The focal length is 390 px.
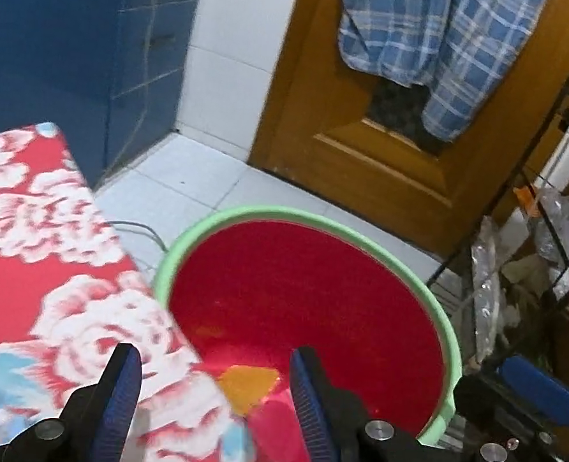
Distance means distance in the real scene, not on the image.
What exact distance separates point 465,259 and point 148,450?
0.844 metres

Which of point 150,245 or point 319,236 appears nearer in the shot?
point 319,236

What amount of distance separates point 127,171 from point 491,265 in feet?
3.374

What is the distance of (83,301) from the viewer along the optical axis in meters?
0.208

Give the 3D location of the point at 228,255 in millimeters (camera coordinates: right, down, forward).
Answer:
(-50, 21, 346)

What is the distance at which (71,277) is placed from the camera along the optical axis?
0.714 ft

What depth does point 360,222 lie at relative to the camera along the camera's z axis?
1313mm

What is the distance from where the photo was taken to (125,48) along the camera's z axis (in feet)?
2.761

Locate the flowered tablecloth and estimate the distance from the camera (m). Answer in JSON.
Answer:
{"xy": [75, 263], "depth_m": 0.225}

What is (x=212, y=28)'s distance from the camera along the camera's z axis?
1105 mm

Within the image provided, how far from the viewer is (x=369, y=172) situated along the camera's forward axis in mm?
1218

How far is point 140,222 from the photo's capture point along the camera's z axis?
3.318 ft

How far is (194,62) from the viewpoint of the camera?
3.893 feet

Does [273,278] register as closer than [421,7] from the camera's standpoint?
Yes

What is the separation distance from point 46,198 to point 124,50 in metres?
0.751

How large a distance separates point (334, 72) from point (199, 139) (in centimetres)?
55.4

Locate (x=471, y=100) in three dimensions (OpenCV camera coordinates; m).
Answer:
(0.497, -0.338, 0.906)

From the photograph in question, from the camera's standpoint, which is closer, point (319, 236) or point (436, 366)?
point (436, 366)
